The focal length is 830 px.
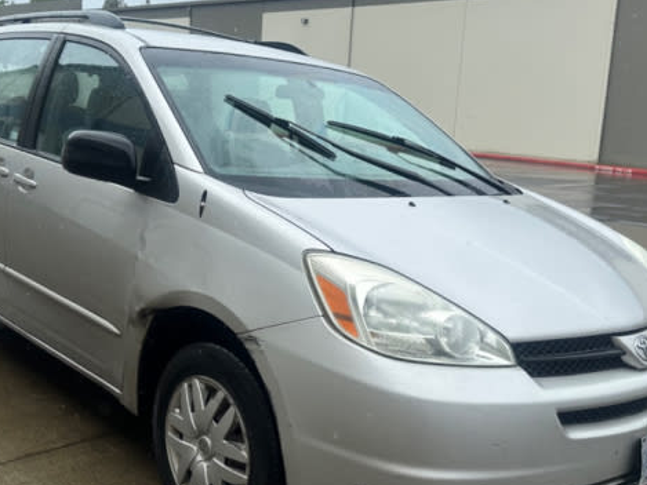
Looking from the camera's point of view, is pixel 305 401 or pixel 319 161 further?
pixel 319 161

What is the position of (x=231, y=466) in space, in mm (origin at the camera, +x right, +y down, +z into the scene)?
(-292, 707, 2601)

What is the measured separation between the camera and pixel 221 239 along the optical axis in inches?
104

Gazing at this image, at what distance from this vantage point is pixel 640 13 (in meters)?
27.9

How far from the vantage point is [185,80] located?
332 cm

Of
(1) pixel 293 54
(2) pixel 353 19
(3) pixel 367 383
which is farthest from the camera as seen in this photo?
(2) pixel 353 19

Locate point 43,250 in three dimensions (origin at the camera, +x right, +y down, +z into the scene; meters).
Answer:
(-1.20, 0.03, 3.50)

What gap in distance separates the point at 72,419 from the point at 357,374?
197 centimetres

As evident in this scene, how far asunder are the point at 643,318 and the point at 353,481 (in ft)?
3.67

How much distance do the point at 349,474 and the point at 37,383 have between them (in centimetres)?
238

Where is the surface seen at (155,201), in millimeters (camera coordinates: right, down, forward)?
(-604, -146, 2935)

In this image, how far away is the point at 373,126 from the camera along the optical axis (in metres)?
3.77

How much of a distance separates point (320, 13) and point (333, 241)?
3549cm

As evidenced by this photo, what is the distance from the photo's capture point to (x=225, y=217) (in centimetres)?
267

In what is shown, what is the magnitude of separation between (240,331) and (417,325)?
538 mm

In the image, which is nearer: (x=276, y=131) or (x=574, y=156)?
(x=276, y=131)

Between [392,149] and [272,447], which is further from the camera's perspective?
[392,149]

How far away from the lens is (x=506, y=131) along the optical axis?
3138 centimetres

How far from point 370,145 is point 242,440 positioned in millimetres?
1508

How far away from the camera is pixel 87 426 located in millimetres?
3642

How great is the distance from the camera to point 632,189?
20123 mm

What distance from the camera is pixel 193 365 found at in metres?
2.69

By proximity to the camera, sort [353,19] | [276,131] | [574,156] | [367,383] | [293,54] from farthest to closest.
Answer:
[353,19], [574,156], [293,54], [276,131], [367,383]
